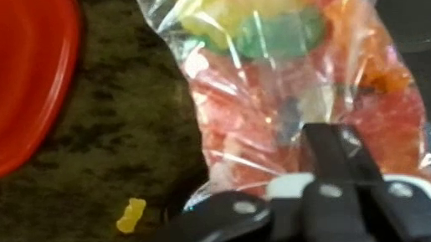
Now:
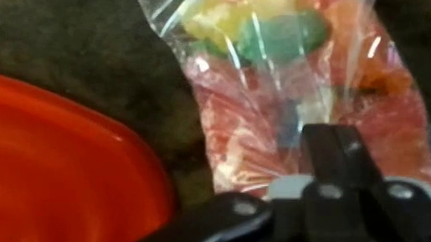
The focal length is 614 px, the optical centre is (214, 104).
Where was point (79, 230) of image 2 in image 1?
[18, 37]
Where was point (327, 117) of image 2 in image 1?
moved
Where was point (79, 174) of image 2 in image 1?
out of view
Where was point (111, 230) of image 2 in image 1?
[40, 39]
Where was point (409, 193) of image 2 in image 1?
on the gripper
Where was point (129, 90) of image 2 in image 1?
out of view
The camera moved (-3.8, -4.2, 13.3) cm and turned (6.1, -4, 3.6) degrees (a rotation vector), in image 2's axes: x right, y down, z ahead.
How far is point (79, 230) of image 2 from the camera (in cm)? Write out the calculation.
In image 1: (18, 37)
Lens distortion: small
Corrected for the turn = (18, 37) rotated by (-6.1, 4, -3.6) degrees = (63, 114)
Disparity in y = 114 - 230 = -116 px
Pixels from centre = 114 - 104 = 10 px
Depth = (focal length * move down - pixels from centre * move ahead) / disparity = (614 * (-4.2) - 10 * 13.3) / (-116) = (-2578.8 - 133) / (-116) = -2711.8 / (-116) = 23.4 cm
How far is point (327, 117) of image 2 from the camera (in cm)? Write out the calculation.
In image 1: it moved, so can't triangulate
Depth by eye ~ 17.0 cm
